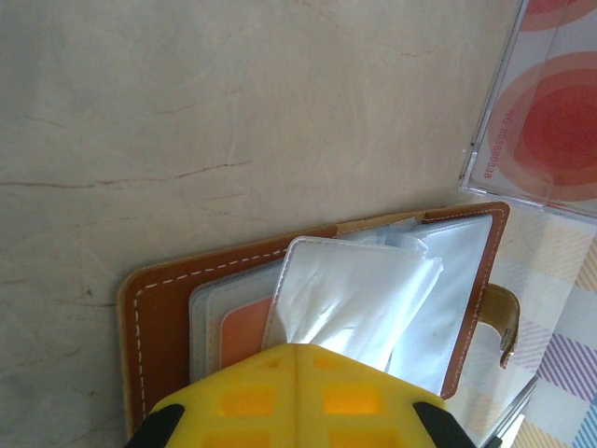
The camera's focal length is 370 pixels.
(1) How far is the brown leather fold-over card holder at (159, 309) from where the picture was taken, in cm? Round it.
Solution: 7cm.
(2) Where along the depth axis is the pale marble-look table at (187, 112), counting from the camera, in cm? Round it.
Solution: 6cm.
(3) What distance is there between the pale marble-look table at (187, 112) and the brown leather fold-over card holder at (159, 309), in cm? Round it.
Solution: 4cm.
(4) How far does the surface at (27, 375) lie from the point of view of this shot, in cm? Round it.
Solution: 6cm.
